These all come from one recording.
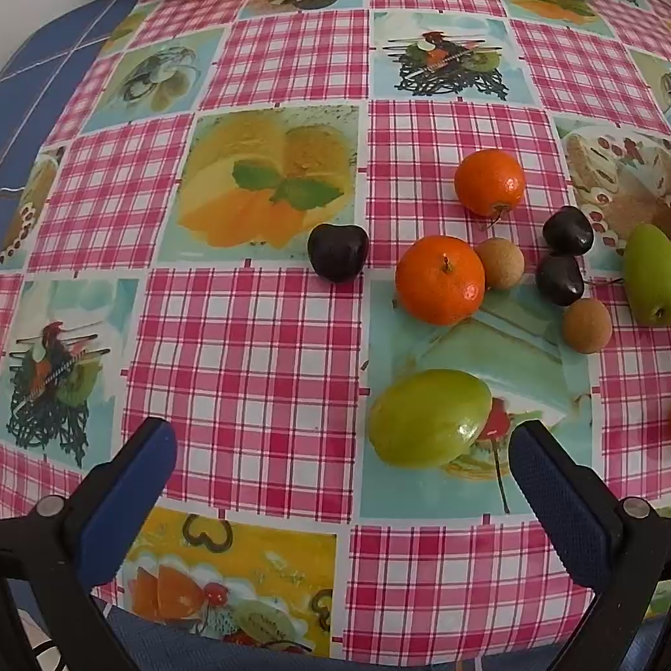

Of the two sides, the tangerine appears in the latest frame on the right.
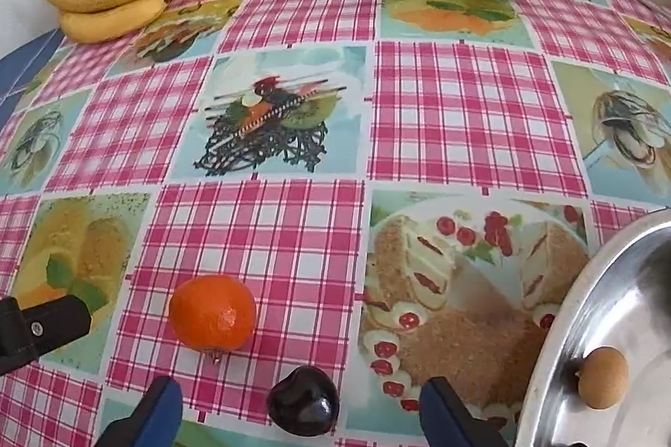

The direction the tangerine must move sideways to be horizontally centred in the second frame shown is right.
